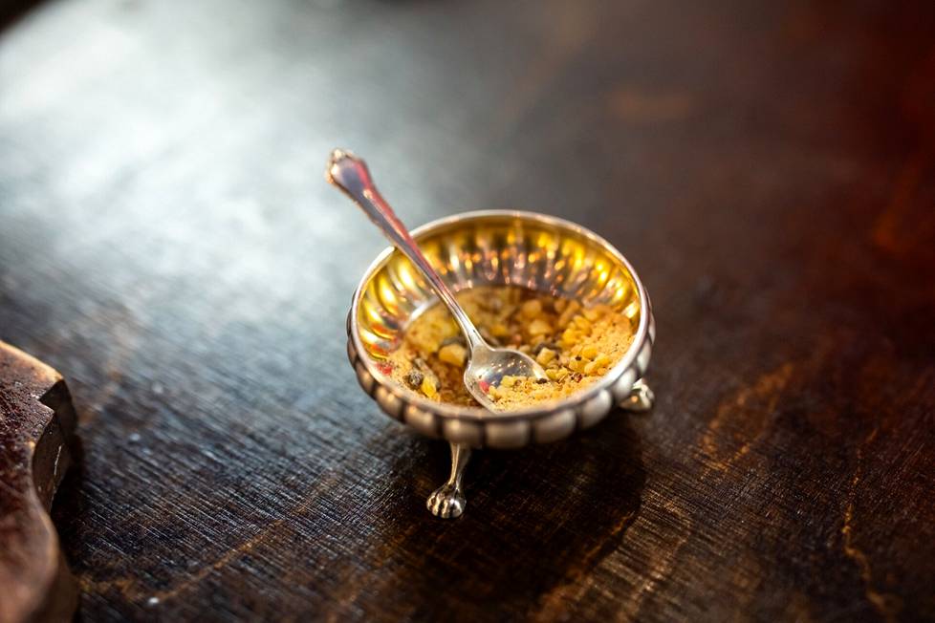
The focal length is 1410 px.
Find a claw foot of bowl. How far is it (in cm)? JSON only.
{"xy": [451, 488], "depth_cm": 27.3}
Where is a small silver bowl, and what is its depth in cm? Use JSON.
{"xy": [499, 265], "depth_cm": 29.9}
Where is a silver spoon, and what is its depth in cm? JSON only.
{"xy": [396, 231], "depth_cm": 28.4}
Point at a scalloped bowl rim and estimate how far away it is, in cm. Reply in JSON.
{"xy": [516, 413], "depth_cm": 25.1}
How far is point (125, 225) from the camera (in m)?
0.35
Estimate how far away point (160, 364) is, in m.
0.31
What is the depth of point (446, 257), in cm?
29.7
